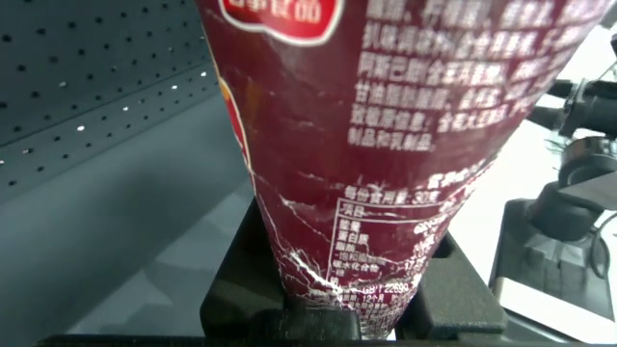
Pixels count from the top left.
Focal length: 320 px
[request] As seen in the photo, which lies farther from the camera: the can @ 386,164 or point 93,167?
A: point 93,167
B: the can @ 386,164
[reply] A
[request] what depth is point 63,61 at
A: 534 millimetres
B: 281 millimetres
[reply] B
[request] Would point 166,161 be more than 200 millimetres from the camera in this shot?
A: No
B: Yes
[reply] B
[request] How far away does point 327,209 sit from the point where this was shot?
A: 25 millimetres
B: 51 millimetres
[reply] B
